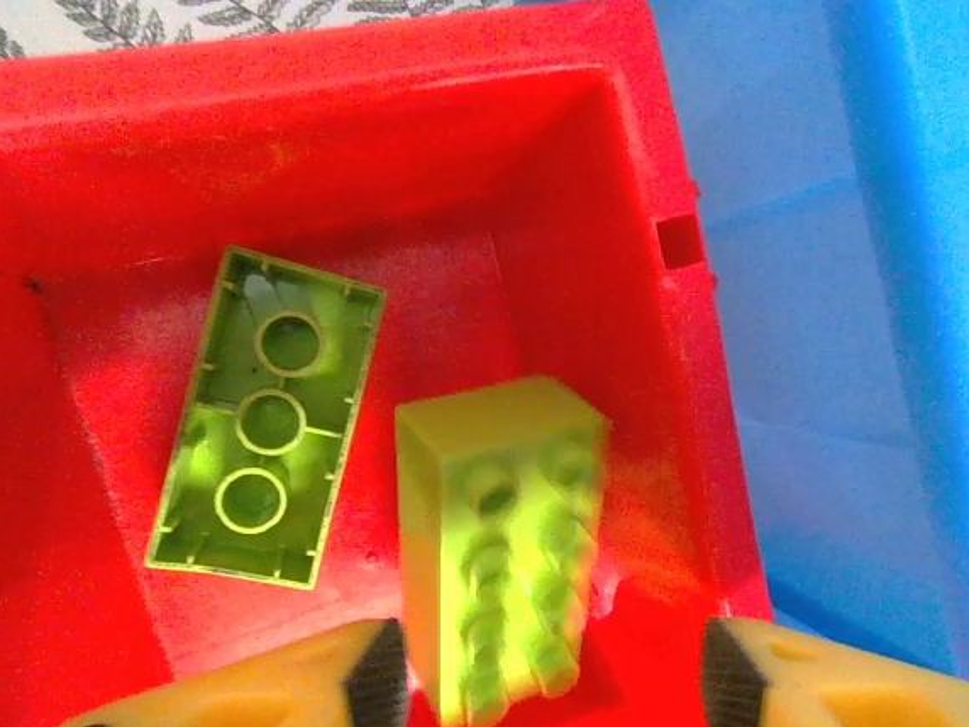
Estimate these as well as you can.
Query: 6 centimetres wide hole, the green lego near <256, 466> pass or not
Result: Yes.
Query: If you measured the green lego near <256, 466> with a tape, what would you get along its longest side (centimetres)?
Result: ~6.2 centimetres.
